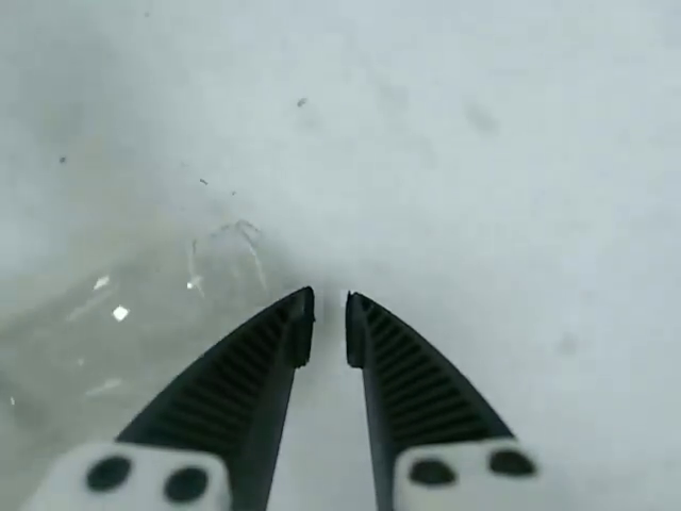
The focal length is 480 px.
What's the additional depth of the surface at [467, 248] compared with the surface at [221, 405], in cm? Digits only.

5.8

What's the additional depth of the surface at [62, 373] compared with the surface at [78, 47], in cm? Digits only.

3.7

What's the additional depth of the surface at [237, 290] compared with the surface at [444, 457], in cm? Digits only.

7.4

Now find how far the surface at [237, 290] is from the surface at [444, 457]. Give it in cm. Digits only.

9.2

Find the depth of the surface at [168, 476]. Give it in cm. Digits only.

7.2

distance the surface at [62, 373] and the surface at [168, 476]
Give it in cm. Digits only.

11.6

